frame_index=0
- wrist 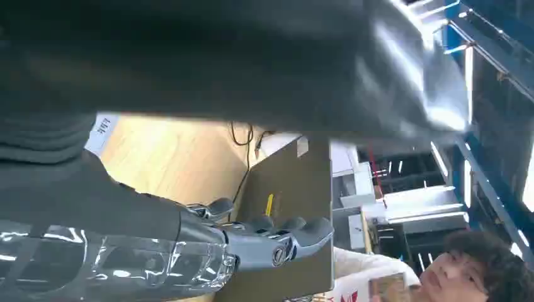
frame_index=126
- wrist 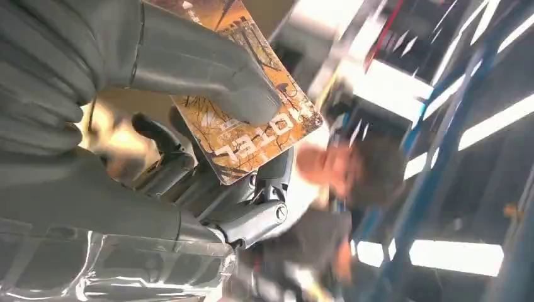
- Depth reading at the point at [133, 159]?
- 601mm
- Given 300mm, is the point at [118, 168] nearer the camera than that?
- No
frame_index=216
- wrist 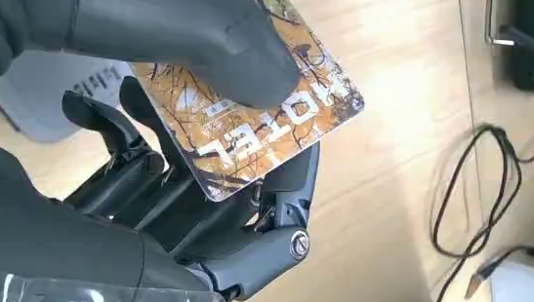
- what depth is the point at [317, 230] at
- 342mm
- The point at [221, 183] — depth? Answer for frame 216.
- 119mm
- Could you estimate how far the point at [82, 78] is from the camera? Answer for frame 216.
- 209mm
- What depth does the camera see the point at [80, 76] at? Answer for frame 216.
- 209mm
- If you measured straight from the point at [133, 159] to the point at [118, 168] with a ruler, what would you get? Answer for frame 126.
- 41mm
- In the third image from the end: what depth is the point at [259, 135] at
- 829mm
